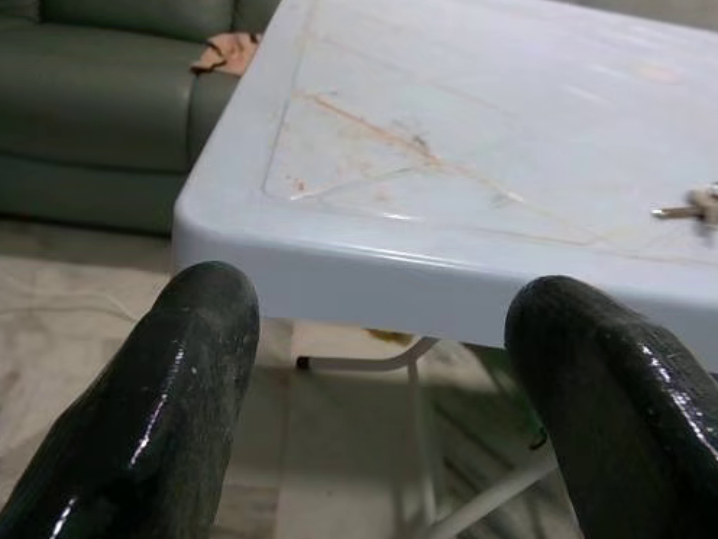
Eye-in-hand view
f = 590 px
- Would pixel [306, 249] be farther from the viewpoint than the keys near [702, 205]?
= No.
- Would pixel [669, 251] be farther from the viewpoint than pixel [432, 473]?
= No.
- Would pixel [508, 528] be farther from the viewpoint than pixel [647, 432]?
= Yes.
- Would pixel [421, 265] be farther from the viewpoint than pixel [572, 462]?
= Yes.
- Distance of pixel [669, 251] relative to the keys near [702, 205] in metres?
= 0.062
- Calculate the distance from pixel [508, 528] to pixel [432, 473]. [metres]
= 0.143
